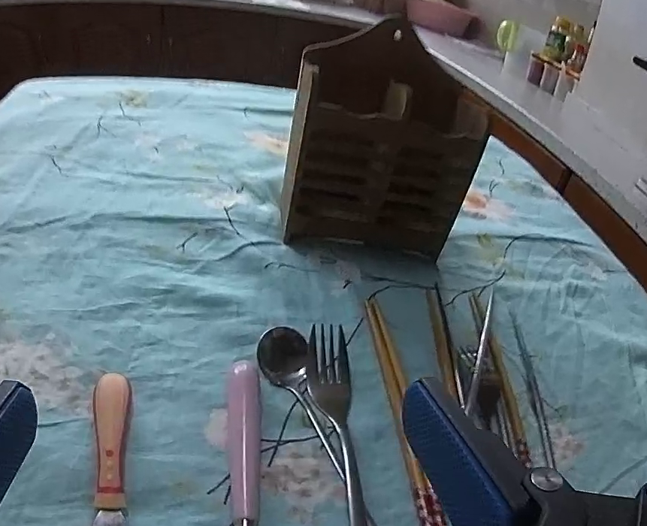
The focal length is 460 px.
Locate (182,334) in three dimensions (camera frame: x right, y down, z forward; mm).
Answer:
(-78, 41, 258)

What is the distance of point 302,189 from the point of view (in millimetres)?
346

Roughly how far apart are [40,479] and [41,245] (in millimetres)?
180

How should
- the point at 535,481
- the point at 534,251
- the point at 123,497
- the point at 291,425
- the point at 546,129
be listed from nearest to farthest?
the point at 535,481 < the point at 123,497 < the point at 291,425 < the point at 534,251 < the point at 546,129

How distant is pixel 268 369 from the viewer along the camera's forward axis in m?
0.26

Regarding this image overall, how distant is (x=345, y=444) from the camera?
0.748ft

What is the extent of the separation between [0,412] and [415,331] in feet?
0.89

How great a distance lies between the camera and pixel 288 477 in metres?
0.20

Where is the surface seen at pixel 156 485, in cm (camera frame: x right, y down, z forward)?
(-6.7, 9.7, 18.1)

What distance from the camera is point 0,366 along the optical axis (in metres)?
0.20

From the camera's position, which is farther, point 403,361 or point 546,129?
point 546,129

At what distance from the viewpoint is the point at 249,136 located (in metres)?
0.52

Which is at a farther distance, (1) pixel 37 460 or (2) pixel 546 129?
(2) pixel 546 129

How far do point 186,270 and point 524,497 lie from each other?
0.27m

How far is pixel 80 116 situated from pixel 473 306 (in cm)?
45.2

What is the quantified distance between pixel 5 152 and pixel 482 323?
44.7 centimetres

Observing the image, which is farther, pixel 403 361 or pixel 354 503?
pixel 403 361

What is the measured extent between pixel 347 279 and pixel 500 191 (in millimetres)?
338

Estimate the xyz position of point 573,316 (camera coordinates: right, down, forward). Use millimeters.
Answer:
(229, 47, 388)

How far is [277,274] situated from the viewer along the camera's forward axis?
32.7 cm

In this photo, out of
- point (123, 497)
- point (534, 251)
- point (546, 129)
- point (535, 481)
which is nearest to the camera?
point (535, 481)

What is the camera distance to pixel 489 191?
0.57m

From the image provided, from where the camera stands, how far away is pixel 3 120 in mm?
427
